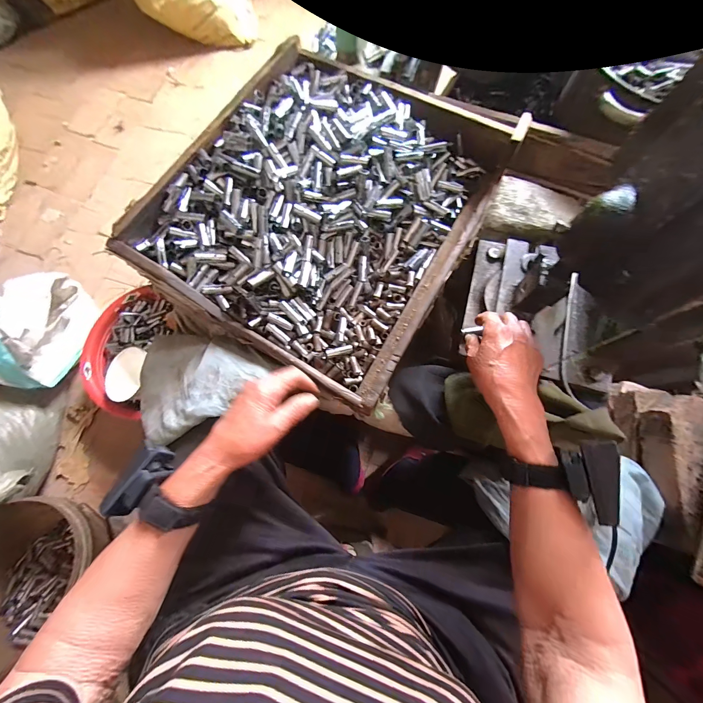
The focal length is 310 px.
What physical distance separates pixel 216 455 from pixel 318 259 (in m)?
0.279

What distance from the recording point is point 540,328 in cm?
45.4

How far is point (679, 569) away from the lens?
0.425 m

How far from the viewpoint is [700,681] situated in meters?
0.403

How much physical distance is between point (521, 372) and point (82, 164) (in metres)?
1.561

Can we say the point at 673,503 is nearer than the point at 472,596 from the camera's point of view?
No

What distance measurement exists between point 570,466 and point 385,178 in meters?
0.416

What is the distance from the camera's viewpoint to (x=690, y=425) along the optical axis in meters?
0.460

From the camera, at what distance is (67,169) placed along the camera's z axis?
1.123 m

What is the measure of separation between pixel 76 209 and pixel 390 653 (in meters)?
1.529

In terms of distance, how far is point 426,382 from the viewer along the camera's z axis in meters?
0.467

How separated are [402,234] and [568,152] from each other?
1.134 feet

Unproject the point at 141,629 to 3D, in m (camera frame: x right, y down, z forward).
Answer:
(-0.194, 0.257, 0.288)

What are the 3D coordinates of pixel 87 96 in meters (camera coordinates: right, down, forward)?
(-1.016, -0.980, 1.199)

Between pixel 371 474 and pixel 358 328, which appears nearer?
pixel 358 328

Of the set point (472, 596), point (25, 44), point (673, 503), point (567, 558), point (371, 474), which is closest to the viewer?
point (567, 558)

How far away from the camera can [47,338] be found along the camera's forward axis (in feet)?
2.869

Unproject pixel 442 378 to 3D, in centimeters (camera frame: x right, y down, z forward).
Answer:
(13.8, 4.1, 47.1)

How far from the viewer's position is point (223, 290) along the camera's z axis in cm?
42.3

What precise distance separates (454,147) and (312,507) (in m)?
0.769

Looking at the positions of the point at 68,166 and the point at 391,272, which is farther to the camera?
the point at 68,166

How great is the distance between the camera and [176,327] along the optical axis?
1.710 feet

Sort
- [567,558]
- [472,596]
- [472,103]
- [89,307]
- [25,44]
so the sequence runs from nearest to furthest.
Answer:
[567,558], [472,596], [472,103], [89,307], [25,44]
